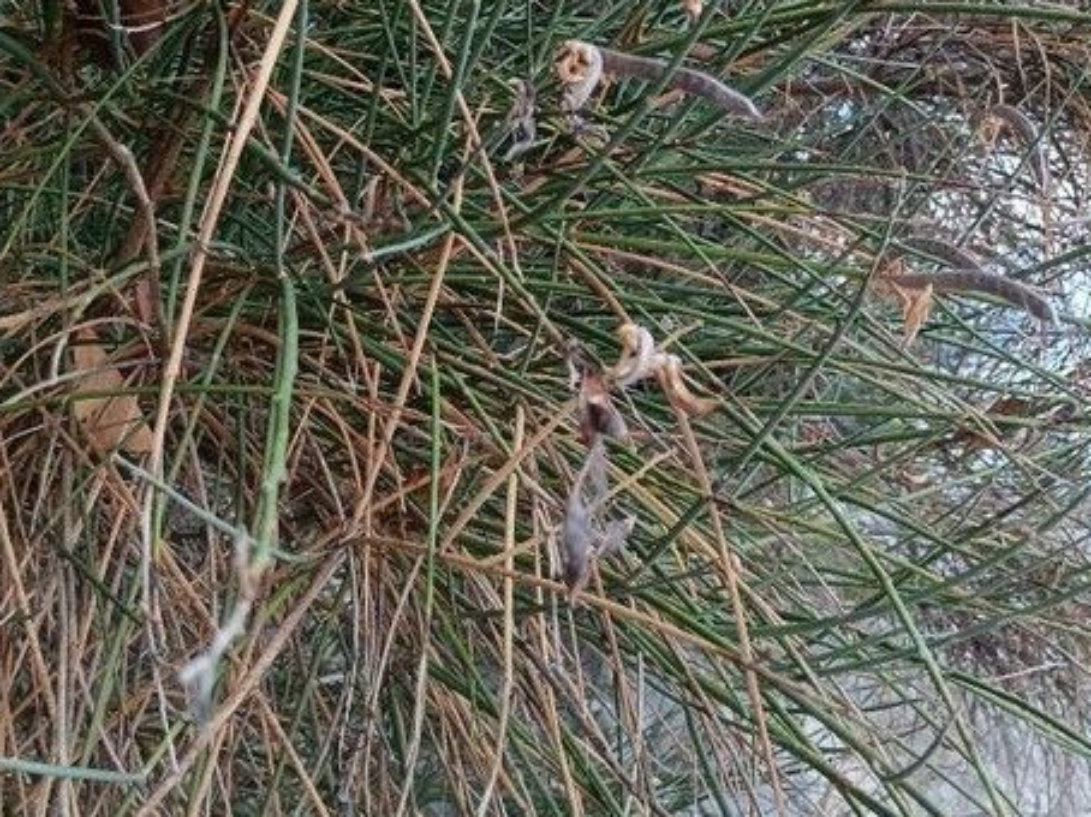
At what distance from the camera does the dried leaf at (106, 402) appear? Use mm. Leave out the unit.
612
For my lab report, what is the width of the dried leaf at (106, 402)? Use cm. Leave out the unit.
1.5
